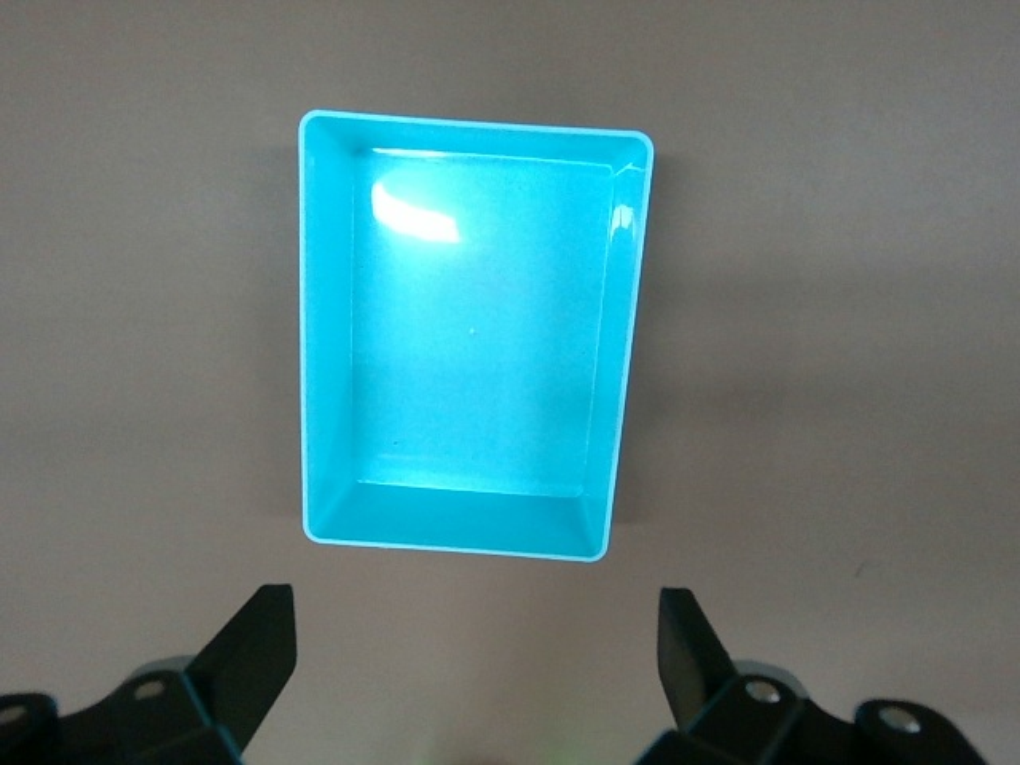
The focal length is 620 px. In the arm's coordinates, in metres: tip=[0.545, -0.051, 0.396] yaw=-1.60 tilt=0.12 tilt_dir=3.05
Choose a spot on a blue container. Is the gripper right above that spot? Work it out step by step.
Blue container: at (472, 247)
Going straight down, the gripper lands at: (506, 367)
Gap right in the image ≈ -0.027 m
Gap up in the image ≈ 0.106 m
Image right, in the arm's axes = (cos(yaw), sin(yaw)) = (cos(-1.60), sin(-1.60)) = (-0.029, -1.000)
Image up, in the arm's axes = (-sin(yaw), cos(yaw)) = (1.000, -0.029)
Move = gap right × image right + gap up × image up = -0.027 × (-0.029, -1.000) + 0.106 × (1.000, -0.029) = (0.107, 0.024) m
Target = tip + move = (0.545, -0.051) + (0.107, 0.024) = (0.652, -0.027) m
Length of the move = √(0.107² + 0.024²) = 0.110 m
Lined up (within 0.02 m)? 0.110 ≥ 0.02, so no
